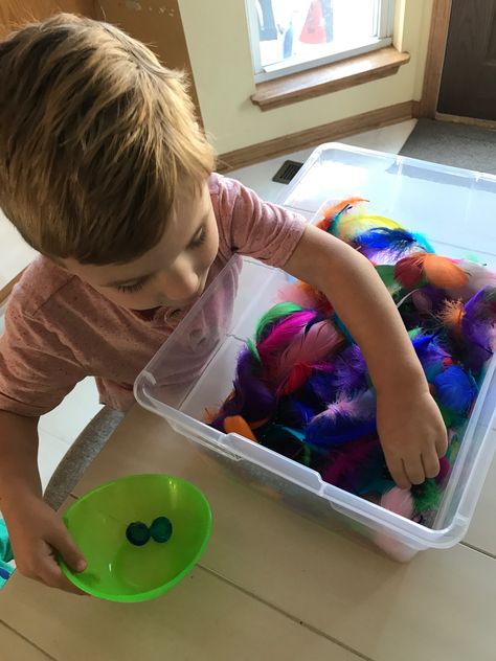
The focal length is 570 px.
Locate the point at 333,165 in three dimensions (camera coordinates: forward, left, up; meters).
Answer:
(0.90, -0.14, 0.26)

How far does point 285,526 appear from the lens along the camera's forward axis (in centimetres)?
58

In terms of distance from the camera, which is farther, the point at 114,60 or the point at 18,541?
the point at 18,541

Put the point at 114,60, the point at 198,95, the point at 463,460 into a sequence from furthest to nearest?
the point at 198,95, the point at 463,460, the point at 114,60

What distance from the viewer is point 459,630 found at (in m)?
0.50

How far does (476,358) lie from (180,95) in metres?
0.42

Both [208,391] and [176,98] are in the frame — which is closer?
[176,98]

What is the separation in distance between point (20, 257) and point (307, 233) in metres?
1.12

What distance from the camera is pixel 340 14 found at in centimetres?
152

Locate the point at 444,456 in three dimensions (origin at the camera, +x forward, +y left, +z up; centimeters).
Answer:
(55, -19, -12)

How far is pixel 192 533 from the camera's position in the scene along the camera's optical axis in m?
0.58

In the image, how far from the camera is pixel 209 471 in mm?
630

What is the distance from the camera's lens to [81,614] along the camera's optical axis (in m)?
0.56

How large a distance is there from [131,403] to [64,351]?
0.56 feet

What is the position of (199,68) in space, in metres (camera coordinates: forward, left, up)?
(1.40, 0.12, 0.65)

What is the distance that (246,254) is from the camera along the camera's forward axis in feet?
2.27

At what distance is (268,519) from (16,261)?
1201 mm

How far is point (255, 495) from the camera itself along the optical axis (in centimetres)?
61

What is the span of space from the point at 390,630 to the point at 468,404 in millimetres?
232

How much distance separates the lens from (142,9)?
1.30 metres

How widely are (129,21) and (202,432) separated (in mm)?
1147

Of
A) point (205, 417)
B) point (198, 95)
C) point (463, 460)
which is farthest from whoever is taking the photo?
point (198, 95)
